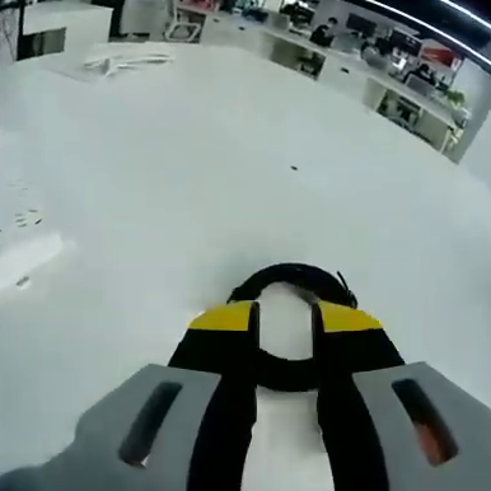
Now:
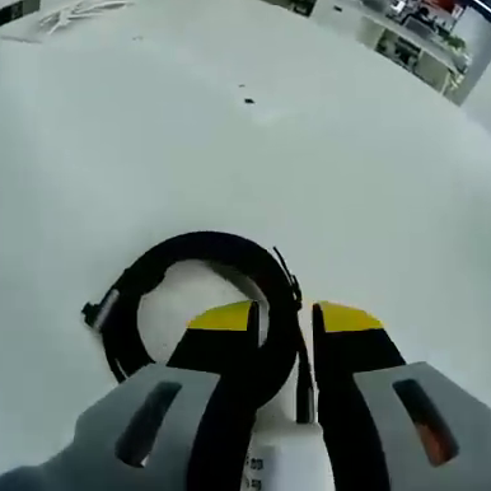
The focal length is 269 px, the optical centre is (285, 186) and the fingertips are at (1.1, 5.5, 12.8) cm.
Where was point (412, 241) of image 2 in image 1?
[426, 278]
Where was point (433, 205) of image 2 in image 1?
[439, 252]
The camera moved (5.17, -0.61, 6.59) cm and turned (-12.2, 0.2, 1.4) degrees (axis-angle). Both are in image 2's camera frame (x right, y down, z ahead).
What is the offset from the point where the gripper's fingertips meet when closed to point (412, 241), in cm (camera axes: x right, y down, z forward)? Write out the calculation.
Same point in image 1: (426, 278)
Lens distortion: too large to triangulate
Depth by eye ≈ 22.7 cm
Right of the camera ≈ 11.9 cm
Down from the camera ≈ 5.1 cm
Offset = (right, down, depth) − fingertips = (11.9, 5.1, 22.7) − (1.1, 5.5, 12.8) = (10.8, -0.4, 9.9) cm
Between the fingers? no
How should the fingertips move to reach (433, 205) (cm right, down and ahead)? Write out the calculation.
Same point in image 1: (439, 252)
Lens distortion: too large to triangulate
Depth by eye ≈ 28.0 cm
Right of the camera ≈ 17.3 cm
Down from the camera ≈ 2.2 cm
Offset = (right, down, depth) − fingertips = (17.3, 2.2, 28.0) − (1.1, 5.5, 12.8) = (16.2, -3.3, 15.2) cm
Between the fingers? no
